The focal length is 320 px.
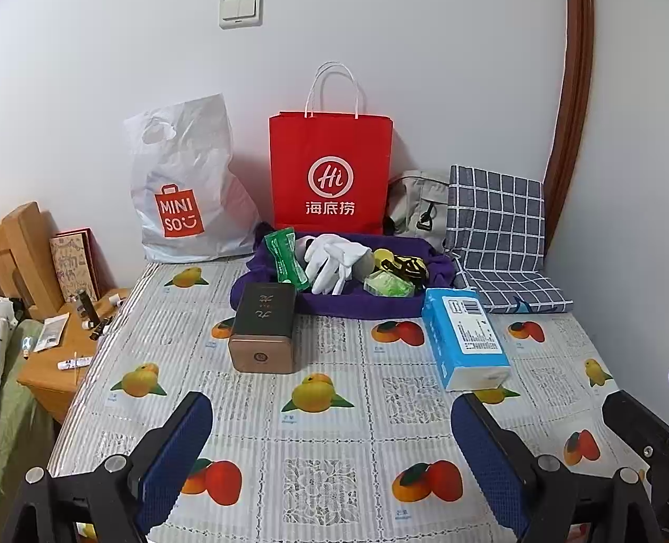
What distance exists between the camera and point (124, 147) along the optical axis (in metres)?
0.622

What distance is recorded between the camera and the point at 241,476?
28.4 cm

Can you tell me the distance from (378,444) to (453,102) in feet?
2.302

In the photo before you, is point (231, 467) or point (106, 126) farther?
point (106, 126)

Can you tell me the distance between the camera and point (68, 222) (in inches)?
27.35

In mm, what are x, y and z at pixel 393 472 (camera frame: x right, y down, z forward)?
(66, 217, 299)

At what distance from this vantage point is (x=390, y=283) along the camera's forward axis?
53.5 centimetres

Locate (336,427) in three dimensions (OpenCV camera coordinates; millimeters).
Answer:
(2, 181, 346)

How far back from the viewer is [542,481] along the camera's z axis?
5.6 centimetres

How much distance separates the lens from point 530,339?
1.578 feet

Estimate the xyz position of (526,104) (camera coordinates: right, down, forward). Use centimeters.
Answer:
(47.6, -43.6, 62.9)

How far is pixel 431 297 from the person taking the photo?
1.537 feet

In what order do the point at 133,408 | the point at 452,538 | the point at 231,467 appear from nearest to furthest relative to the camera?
the point at 452,538 < the point at 231,467 < the point at 133,408

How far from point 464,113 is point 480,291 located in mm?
426

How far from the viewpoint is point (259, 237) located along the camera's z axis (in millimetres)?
643

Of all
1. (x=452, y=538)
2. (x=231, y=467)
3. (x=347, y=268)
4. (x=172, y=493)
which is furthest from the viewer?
(x=347, y=268)

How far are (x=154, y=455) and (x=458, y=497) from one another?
0.338 meters

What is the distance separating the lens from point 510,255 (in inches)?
24.95

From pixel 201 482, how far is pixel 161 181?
0.468m

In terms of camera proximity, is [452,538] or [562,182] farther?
[562,182]

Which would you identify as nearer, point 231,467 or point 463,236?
point 231,467

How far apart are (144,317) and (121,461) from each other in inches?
19.45

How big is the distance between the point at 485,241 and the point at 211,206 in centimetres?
53.3
